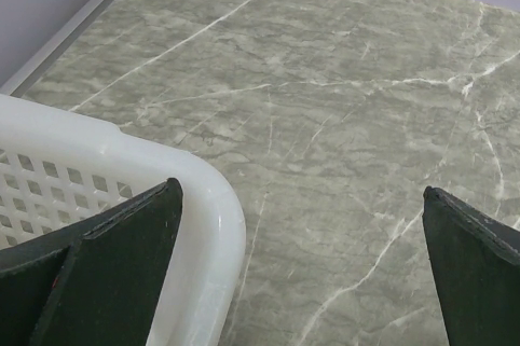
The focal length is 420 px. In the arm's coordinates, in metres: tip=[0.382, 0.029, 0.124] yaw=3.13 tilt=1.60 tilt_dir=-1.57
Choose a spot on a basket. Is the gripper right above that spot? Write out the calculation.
Basket: at (52, 167)
Where the gripper would land: (275, 305)
Offset right in the picture ≈ -0.097 m
Offset up in the picture ≈ 0.016 m
Picture right, in the arm's axes = (cos(yaw), sin(yaw)) = (cos(3.13), sin(3.13)) = (-1.000, 0.012)
Picture up, in the arm's axes = (-sin(yaw), cos(yaw)) = (-0.012, -1.000)
Move = offset right * picture right + offset up * picture up = -0.097 * (-1.000, 0.012) + 0.016 * (-0.012, -1.000) = (0.097, -0.017) m
New position = tip + move = (0.382, 0.029) + (0.097, -0.017) = (0.479, 0.012) m
Distance to move = sqrt(0.097^2 + (-0.017)^2) = 0.098 m
Lined up (within 0.02 m)? 0.098 >= 0.02, so no
